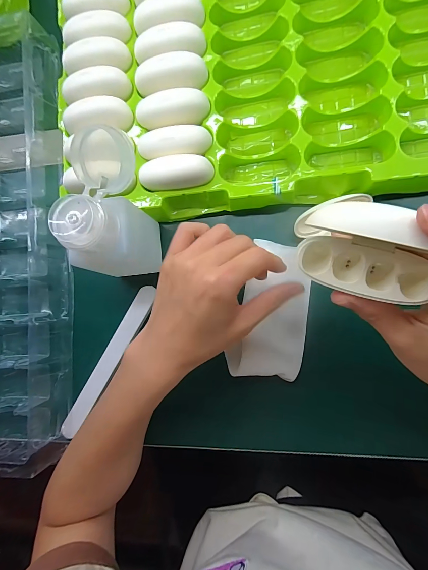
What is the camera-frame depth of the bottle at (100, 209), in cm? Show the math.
Edges: (85, 128), (133, 276)
Real span across the line of sight ≈ 13.0 cm
Span in the image = sqrt((133 - 85)^2 + (276 - 128)^2) = 156 px
Focal length ≈ 280 px
Depth = focal length * real span / span in the image = 280 * 13.0 / 156 = 23.3 cm
